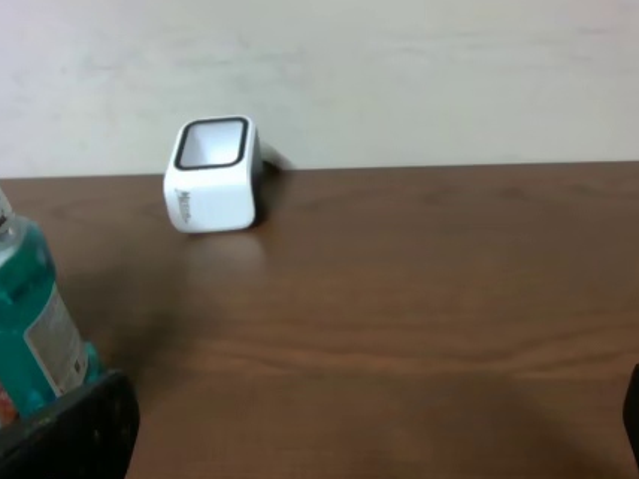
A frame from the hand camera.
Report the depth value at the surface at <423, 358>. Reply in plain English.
32.7 cm or so.
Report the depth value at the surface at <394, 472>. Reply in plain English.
25.9 cm or so.
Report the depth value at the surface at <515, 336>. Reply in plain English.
33.2 cm or so.
